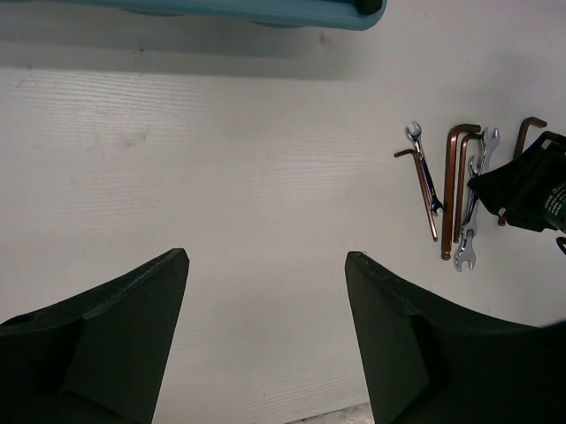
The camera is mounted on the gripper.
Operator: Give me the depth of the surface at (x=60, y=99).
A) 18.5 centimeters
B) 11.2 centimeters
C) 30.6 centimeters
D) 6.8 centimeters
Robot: C) 30.6 centimeters
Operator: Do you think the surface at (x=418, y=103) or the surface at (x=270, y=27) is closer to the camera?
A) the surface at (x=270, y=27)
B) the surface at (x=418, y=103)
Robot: A) the surface at (x=270, y=27)
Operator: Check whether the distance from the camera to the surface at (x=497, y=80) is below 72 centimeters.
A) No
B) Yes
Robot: B) Yes
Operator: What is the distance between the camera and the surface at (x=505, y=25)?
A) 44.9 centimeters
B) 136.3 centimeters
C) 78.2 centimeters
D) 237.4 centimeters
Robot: A) 44.9 centimeters
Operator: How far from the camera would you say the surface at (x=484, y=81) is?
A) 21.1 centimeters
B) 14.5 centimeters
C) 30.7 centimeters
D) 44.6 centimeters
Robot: D) 44.6 centimeters
